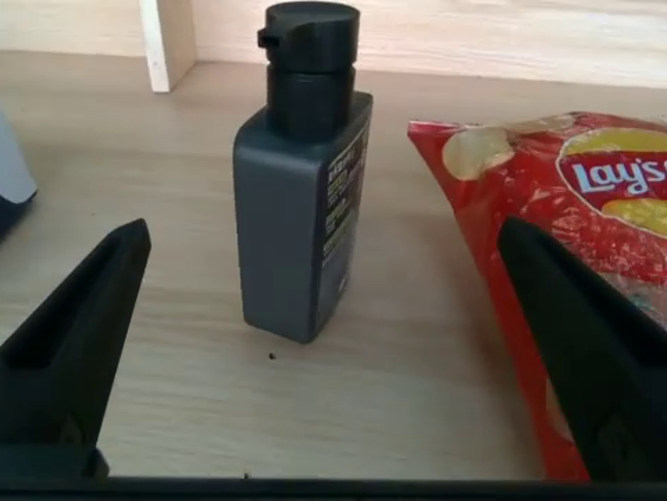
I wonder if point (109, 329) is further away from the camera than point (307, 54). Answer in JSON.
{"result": false}
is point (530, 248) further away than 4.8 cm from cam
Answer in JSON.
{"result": true}
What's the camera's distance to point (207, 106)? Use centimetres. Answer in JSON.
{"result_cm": 38.4}
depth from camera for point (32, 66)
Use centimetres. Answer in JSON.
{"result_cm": 43.9}
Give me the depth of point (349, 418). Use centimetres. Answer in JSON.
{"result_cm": 18.6}
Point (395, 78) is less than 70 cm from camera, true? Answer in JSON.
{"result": true}
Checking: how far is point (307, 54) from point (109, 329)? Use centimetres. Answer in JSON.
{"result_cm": 9.9}
